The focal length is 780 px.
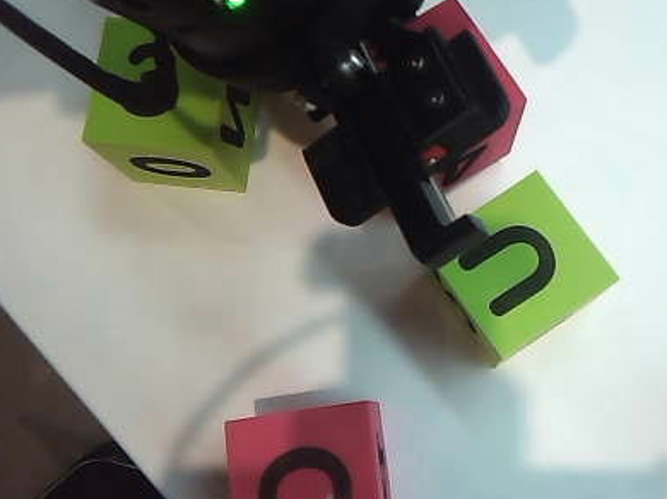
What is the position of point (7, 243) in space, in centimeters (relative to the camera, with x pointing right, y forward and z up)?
(-13.9, 35.6, 0.2)

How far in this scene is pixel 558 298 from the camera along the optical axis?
269 mm

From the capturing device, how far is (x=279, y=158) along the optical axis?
1.140ft

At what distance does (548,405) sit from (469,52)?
0.166 metres

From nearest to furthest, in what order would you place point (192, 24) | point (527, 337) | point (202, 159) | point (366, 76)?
point (192, 24), point (366, 76), point (527, 337), point (202, 159)

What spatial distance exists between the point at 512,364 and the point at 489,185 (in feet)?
0.256

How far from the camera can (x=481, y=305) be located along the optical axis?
272mm

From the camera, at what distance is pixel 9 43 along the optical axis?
1.236 ft

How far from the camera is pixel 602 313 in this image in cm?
31.4

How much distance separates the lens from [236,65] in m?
0.197

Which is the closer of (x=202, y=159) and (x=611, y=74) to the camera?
(x=202, y=159)

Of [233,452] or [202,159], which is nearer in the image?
[233,452]

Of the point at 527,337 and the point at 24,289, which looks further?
the point at 24,289

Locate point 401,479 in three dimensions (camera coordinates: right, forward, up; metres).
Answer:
(0.027, 0.311, -0.093)

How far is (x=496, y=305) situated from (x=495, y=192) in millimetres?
76

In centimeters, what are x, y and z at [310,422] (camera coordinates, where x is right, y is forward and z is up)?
(-0.8, 27.2, -6.0)

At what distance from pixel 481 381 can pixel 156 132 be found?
161 millimetres

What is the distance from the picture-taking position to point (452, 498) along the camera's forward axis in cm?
30.7

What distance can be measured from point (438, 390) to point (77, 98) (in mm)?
207

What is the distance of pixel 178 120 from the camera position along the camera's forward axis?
11.90 inches

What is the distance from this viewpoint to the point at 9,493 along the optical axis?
1115mm

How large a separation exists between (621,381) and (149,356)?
0.643 ft

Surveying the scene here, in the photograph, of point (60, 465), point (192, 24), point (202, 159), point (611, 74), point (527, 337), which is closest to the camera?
point (192, 24)
